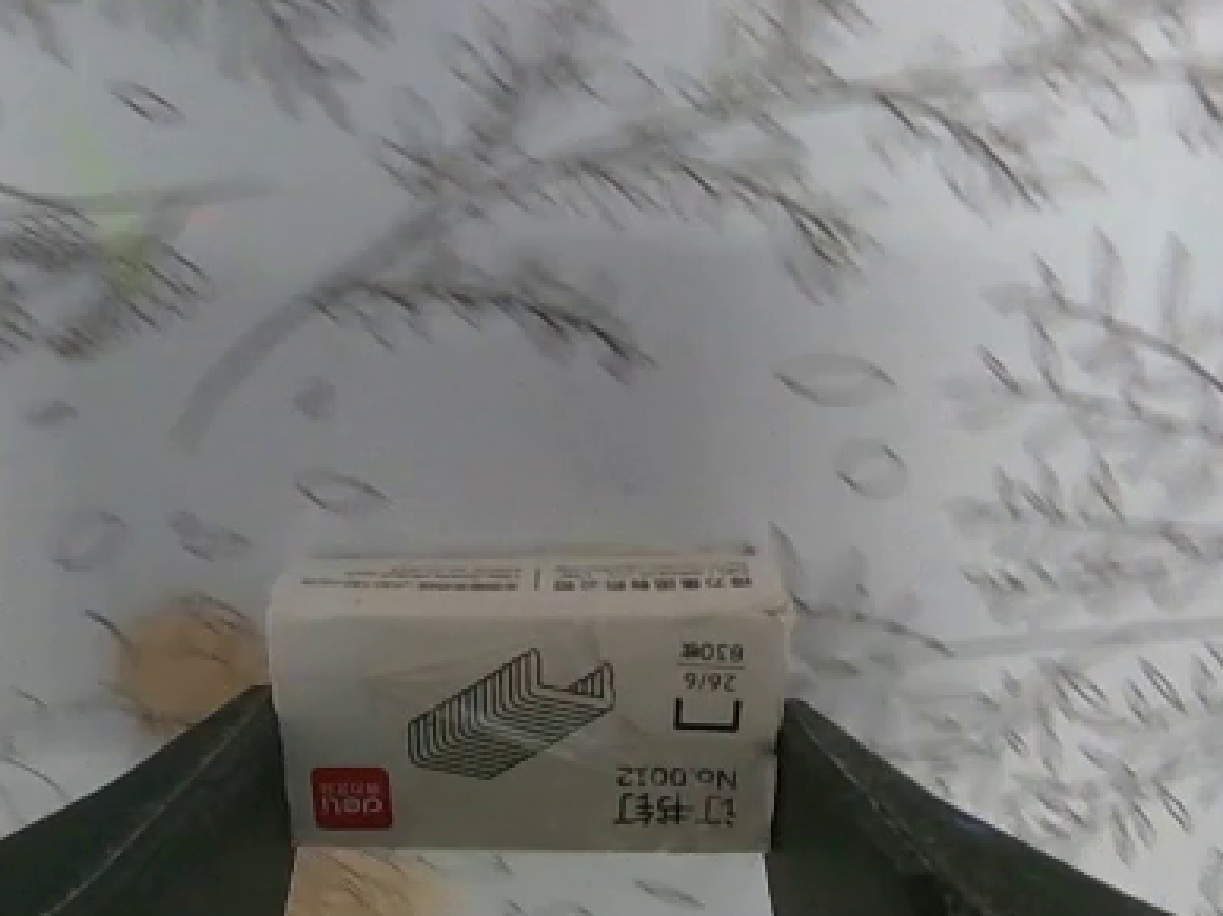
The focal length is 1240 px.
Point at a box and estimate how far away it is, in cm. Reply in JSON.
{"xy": [548, 699], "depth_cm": 13.5}
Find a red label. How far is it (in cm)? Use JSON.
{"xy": [352, 797], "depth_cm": 14.2}
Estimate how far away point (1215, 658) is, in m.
0.145
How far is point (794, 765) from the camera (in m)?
0.127
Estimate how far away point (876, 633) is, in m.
0.145
